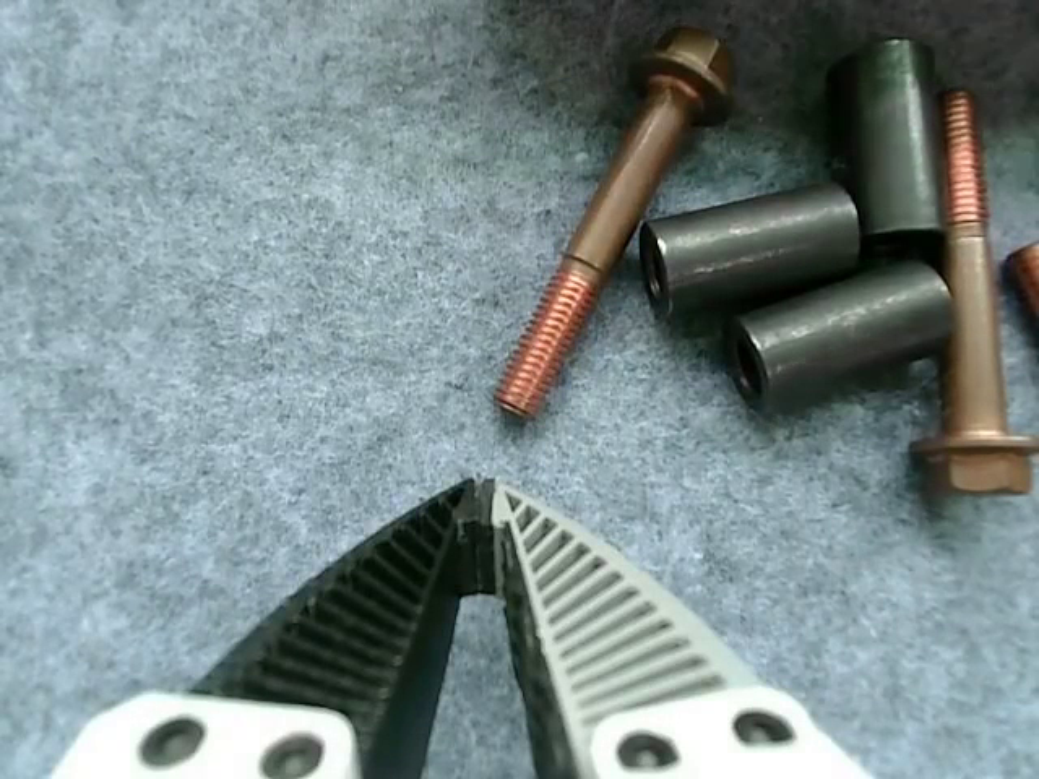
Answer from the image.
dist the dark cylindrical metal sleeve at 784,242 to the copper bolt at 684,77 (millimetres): 33
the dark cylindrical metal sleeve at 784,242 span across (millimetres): 15
